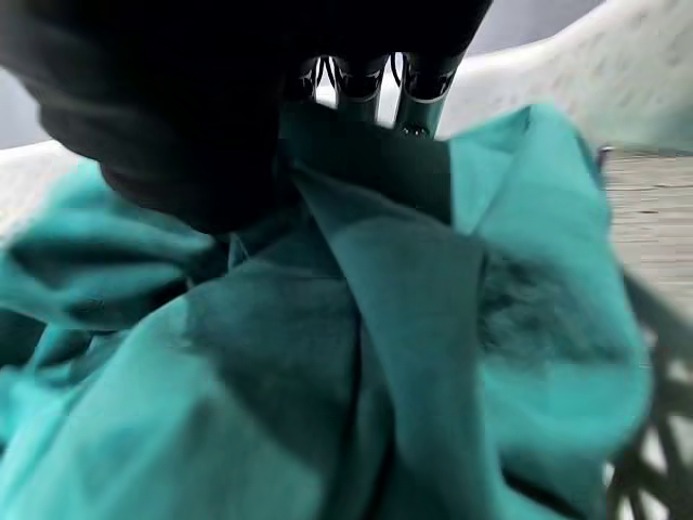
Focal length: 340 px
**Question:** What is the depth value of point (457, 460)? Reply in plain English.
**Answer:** Point (457, 460) lies at roughly 0.052 m from the camera.

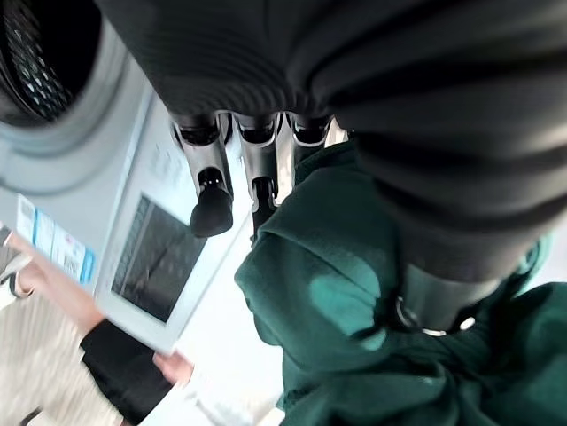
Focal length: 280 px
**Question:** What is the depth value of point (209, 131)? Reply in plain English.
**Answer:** Point (209, 131) lies at roughly 0.123 m from the camera.

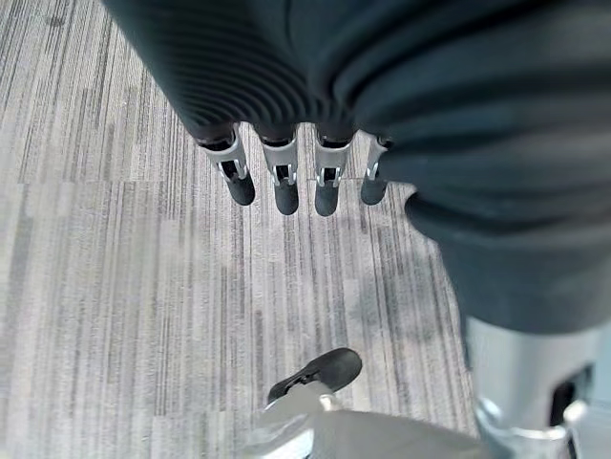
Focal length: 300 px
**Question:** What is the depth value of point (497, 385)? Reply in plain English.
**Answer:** Point (497, 385) lies at roughly 0.065 m from the camera.

